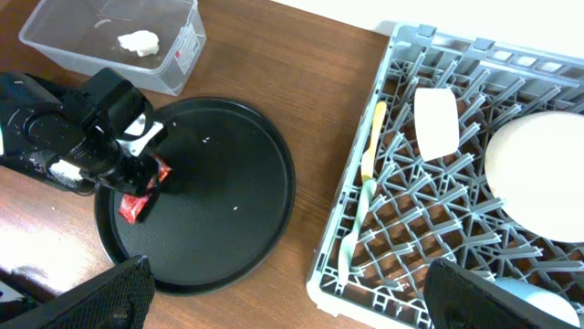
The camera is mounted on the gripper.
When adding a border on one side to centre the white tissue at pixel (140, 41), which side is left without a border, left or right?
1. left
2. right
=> 2
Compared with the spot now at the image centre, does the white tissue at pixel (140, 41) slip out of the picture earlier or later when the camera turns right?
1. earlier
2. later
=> 1
